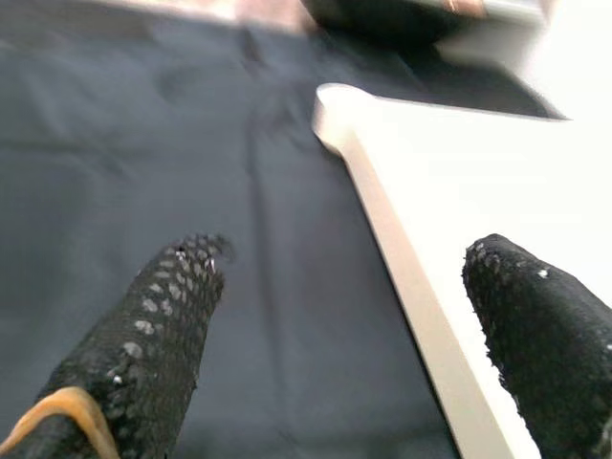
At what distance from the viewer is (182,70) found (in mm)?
372

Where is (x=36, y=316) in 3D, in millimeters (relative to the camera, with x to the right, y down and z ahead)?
(-124, 40, 173)

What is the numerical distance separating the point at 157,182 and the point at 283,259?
101mm

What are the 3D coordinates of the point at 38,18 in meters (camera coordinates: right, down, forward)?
(-0.284, -0.218, 0.399)

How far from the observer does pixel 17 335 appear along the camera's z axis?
0.543ft

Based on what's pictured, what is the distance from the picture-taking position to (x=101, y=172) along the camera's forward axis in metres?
0.248

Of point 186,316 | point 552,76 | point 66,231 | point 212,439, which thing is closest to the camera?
point 186,316

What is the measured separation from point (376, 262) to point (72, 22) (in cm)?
41.8

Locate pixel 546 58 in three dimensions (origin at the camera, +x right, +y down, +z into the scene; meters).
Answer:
(0.337, -0.241, 0.552)

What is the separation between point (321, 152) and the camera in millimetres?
316

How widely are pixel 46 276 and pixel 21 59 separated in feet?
0.817

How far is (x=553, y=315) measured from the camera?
68 mm

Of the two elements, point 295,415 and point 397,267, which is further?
point 397,267

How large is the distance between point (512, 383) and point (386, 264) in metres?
0.163

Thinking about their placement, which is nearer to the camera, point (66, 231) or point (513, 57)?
point (66, 231)

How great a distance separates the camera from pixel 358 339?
0.650ft

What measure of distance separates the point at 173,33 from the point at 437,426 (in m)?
0.461

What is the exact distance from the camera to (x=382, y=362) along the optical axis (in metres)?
0.191

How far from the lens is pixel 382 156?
10.15 inches

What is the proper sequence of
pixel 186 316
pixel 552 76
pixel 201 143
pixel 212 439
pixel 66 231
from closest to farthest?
pixel 186 316 < pixel 212 439 < pixel 66 231 < pixel 201 143 < pixel 552 76

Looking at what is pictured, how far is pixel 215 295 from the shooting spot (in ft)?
0.301

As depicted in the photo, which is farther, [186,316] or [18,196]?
[18,196]

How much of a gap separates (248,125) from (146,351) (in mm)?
284
